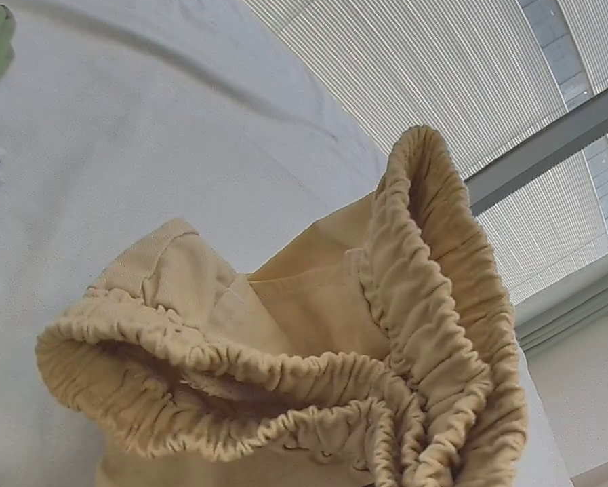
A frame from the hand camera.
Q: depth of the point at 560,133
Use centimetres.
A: 112.3
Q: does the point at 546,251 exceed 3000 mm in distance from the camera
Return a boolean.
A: False
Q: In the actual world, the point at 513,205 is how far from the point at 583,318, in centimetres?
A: 82.8
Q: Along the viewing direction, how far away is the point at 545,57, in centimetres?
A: 103.0
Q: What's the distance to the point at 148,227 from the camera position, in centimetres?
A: 26.8
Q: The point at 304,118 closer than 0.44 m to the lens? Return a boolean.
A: False
